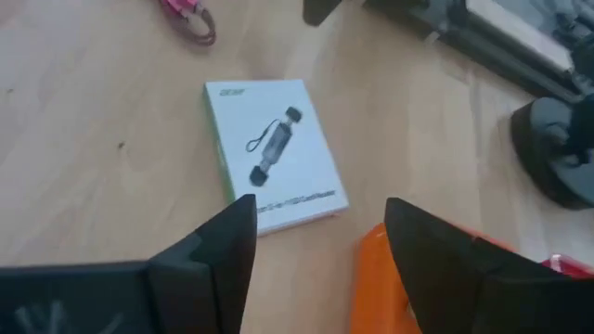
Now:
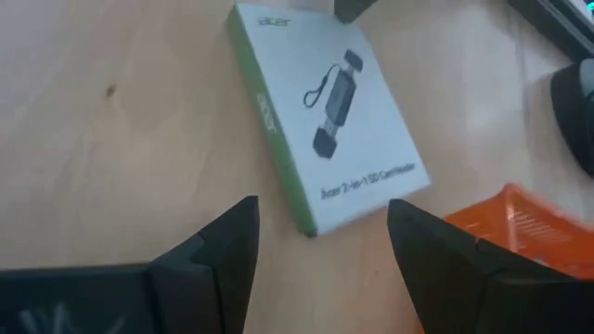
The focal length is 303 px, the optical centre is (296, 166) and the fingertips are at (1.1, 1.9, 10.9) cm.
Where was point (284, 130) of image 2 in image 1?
[229, 167]
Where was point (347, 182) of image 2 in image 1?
[272, 203]
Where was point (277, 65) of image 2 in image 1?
[229, 123]
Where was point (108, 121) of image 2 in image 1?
[117, 165]
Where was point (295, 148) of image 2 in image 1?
[235, 180]
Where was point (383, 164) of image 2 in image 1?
[305, 191]
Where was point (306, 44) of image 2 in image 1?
[255, 106]
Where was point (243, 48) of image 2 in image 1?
[209, 112]
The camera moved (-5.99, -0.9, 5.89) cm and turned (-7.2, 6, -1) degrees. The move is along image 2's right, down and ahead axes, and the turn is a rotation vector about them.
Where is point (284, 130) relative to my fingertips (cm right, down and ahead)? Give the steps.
Match in image 1: (229, 167)
Lens distortion: small
With the camera's turn undone = (229, 167) rotated by (7.2, -6, 1) degrees = (194, 127)
Shift in x = 194 - 284 = -90 px
Pixels from centre = 194 - 296 = -102 px
Depth = (focal length * move right - pixels from centre * move ahead) / shift = (303 * (-5.99) - (-102) * 5.89) / (-90) = (-1814.97 - (-600.78)) / (-90) = -1214.19 / (-90) = 13.5 cm
Right of the camera = (x - centre x) * depth / focal length = (284 - 296) * 13.5 / 303 = -0.5 cm
Down from the camera = (y - centre y) * depth / focal length = (130 - 166) * 13.5 / 303 = -1.6 cm
Offset = (right, down, depth) - fingertips = (-0.5, -1.6, 13.5) - (1.1, 1.9, 10.9) = (-1.6, -3.5, 2.6) cm
Between the fingers? no
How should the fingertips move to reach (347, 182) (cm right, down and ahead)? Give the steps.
Match in image 1: (272, 203)
Lens distortion: small
With the camera's turn undone = (272, 203) rotated by (7.2, -6, 1) degrees = (240, 164)
Shift in x = 240 - 347 = -107 px
Pixels from centre = 240 - 296 = -56 px
Depth = (focal length * move right - pixels from centre * move ahead) / shift = (303 * (-5.99) - (-56) * 5.89) / (-107) = (-1814.97 - (-329.84)) / (-107) = -1485.13 / (-107) = 13.9 cm
Right of the camera = (x - centre x) * depth / focal length = (347 - 296) * 13.9 / 303 = 2.3 cm
Down from the camera = (y - centre y) * depth / focal length = (182 - 166) * 13.9 / 303 = 0.7 cm
Offset = (right, down, depth) - fingertips = (2.3, 0.7, 13.9) - (1.1, 1.9, 10.9) = (1.2, -1.2, 3.0) cm
Between the fingers? no
